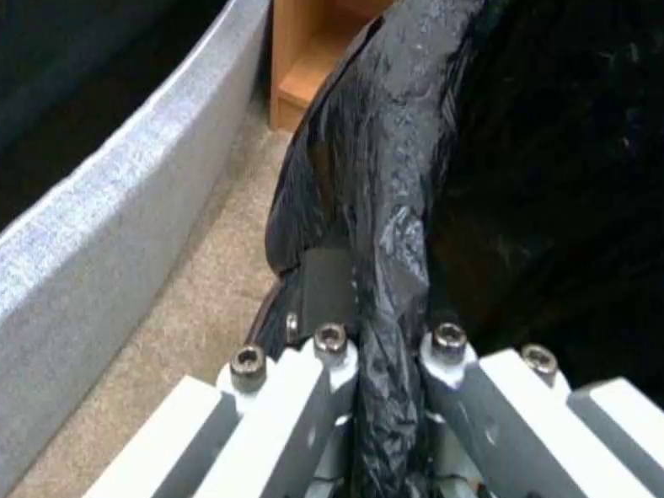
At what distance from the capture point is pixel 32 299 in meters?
0.320

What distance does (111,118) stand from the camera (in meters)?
0.390

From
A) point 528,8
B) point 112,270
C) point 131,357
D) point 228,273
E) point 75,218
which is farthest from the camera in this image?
point 228,273

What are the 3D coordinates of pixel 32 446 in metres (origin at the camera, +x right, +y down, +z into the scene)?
(-0.289, 0.143, 0.395)

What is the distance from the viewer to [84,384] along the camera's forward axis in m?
0.439

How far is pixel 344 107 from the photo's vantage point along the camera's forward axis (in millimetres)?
137

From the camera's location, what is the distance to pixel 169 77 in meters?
0.454

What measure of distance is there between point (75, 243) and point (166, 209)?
131 millimetres

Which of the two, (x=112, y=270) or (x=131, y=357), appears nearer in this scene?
(x=112, y=270)

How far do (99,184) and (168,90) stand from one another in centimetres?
12.0

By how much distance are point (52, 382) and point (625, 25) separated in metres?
0.467

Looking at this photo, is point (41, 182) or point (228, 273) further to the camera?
point (228, 273)

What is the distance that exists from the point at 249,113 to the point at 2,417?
53.1 centimetres

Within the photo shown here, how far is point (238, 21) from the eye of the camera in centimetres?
56.5

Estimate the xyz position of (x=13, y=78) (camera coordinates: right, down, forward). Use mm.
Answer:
(-231, -93, 294)

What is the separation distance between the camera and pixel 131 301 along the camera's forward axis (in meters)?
0.465

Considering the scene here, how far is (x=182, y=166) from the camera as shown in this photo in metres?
0.473
